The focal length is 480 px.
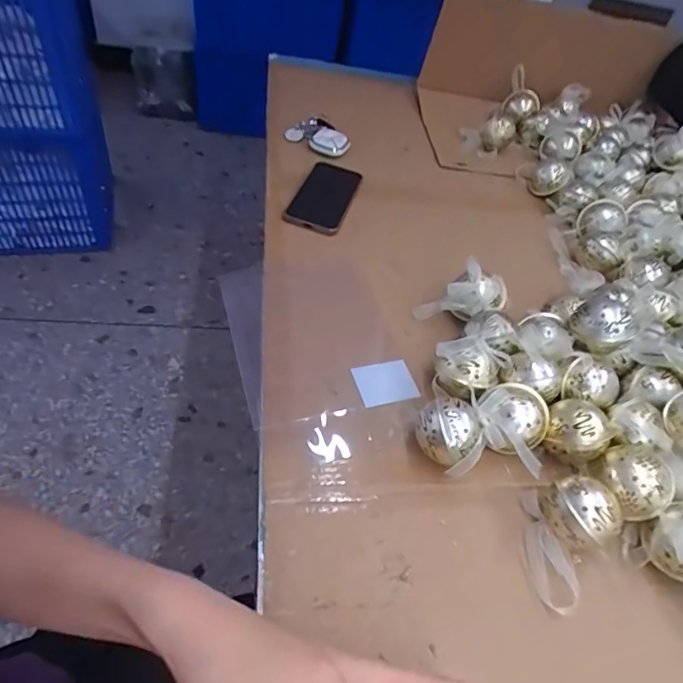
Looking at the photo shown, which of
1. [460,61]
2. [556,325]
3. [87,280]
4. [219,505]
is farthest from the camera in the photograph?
[87,280]

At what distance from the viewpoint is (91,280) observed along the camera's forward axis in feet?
5.035

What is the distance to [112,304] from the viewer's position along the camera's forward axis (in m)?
1.522

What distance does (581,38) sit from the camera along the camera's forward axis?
91.4 cm

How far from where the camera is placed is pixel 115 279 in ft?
5.169

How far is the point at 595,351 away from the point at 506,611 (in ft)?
0.829

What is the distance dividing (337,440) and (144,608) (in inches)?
7.76

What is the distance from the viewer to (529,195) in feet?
2.494

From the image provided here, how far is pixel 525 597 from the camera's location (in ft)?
1.155

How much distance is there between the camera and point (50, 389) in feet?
4.150

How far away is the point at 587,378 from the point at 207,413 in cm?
106.0

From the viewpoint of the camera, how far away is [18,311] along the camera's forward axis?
1424 mm

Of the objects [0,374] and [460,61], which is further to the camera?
[0,374]

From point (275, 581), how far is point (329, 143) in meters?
0.612

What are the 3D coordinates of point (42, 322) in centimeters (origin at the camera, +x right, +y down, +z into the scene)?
(-87.8, -5.4, 140.0)

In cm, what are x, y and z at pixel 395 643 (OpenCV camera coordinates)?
(3.6, 20.3, 32.0)

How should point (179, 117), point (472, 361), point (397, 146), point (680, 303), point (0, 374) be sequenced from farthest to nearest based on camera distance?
point (179, 117)
point (0, 374)
point (397, 146)
point (680, 303)
point (472, 361)

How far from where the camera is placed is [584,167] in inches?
30.21

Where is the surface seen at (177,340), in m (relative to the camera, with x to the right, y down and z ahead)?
(-0.501, -0.004, 1.460)

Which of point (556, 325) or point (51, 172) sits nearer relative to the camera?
point (556, 325)

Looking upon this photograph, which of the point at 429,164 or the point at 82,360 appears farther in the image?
the point at 82,360

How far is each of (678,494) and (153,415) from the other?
1.175m

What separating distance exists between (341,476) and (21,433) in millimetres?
1139
